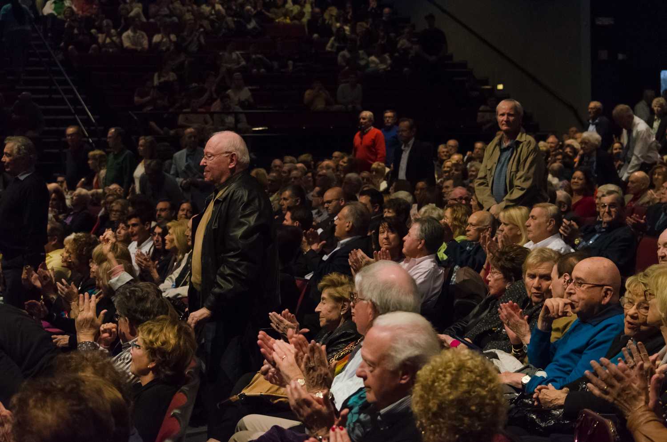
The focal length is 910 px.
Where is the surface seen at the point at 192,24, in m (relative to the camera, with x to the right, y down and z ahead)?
(-2.44, -3.40, 15.73)

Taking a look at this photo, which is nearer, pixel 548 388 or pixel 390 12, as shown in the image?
pixel 548 388

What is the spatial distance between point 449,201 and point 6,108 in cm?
728

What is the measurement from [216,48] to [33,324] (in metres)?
12.9

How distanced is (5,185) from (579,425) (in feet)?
22.7

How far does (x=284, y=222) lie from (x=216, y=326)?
3390 millimetres

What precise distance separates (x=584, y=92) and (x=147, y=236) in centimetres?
933

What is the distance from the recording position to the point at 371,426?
9.07 feet

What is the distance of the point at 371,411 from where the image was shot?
2799mm

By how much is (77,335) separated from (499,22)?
14.3 meters

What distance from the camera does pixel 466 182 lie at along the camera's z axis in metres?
9.89

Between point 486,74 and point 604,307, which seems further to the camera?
point 486,74

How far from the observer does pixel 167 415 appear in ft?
10.3

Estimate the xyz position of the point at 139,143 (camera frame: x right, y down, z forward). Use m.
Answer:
(-2.21, -0.88, 10.36)

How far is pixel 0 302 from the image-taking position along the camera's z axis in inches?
153

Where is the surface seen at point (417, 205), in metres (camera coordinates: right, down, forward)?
(0.79, -0.15, 8.51)

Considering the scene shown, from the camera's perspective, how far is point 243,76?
14.9 m

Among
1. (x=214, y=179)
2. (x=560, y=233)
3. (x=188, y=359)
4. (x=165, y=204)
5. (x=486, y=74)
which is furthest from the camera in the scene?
(x=486, y=74)

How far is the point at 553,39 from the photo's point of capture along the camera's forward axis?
1569cm

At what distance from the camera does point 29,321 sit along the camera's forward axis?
3.54 m

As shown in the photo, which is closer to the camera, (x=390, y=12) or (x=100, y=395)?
(x=100, y=395)

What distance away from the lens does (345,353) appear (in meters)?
4.01

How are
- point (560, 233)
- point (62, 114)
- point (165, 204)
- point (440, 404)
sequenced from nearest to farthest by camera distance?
point (440, 404) → point (560, 233) → point (165, 204) → point (62, 114)
